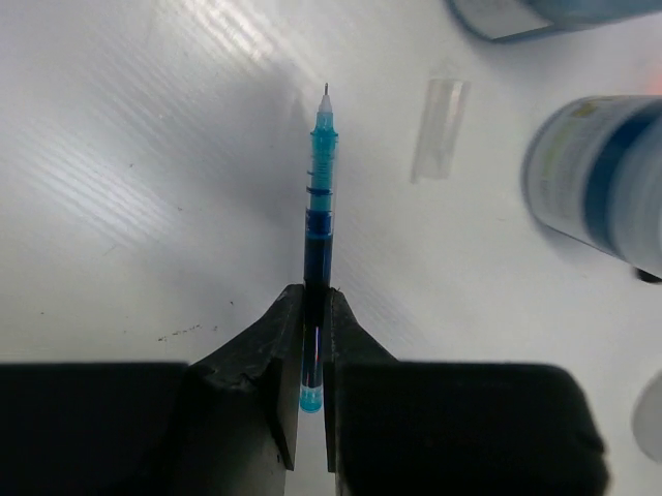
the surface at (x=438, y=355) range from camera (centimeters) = 21.5
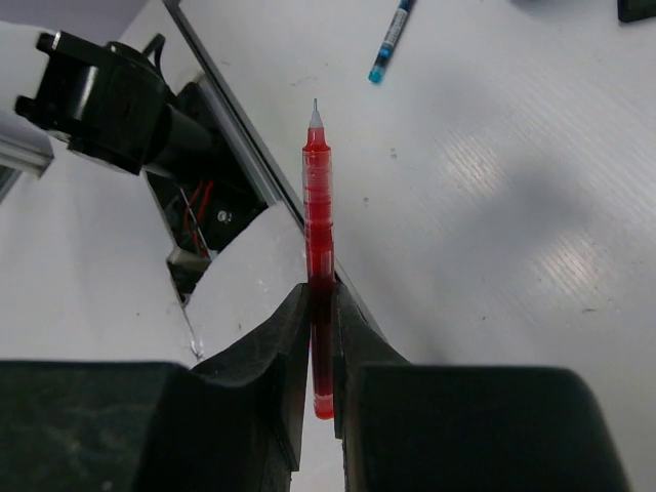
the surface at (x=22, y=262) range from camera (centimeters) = 57.7
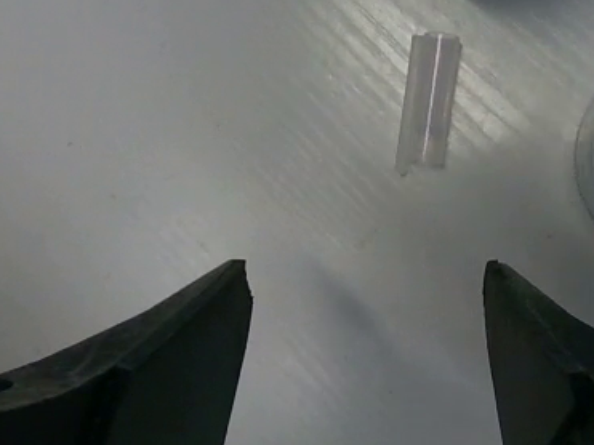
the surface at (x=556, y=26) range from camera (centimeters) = 17.9
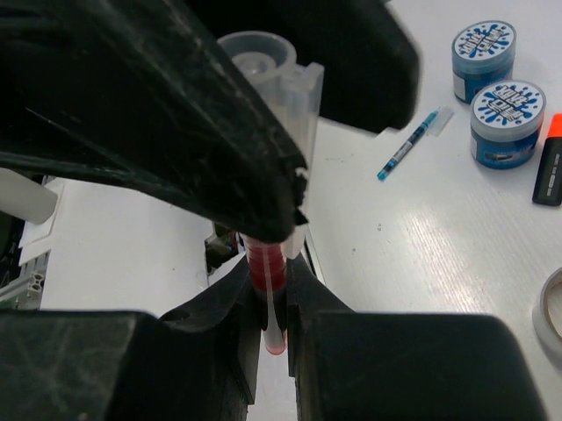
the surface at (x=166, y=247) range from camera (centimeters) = 54.7
